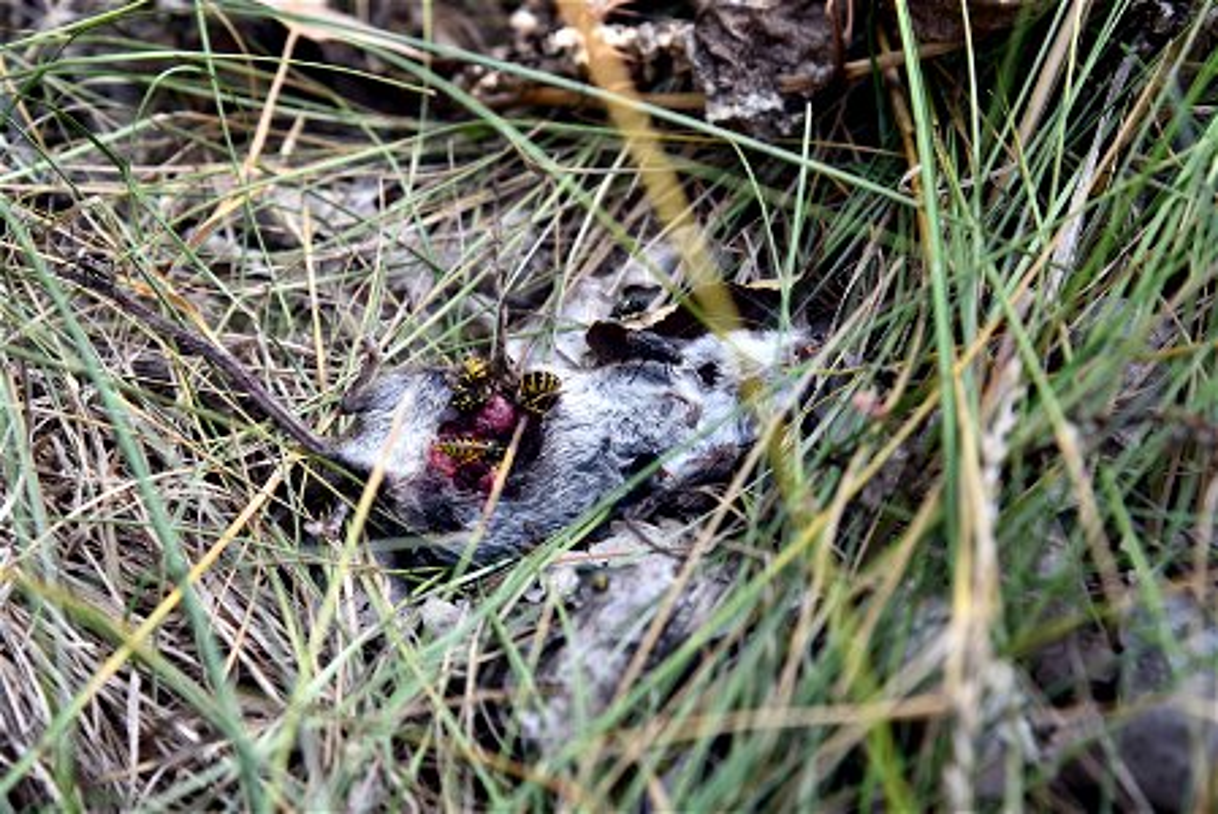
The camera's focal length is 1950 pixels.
Q: Tell me if the dead mouse carcass is wider than 0.9 in.
A: yes
Q: How far off is the dead mouse carcass from whoever took this picture? Give it in inches. Roughly is fine.
A: around 16 in
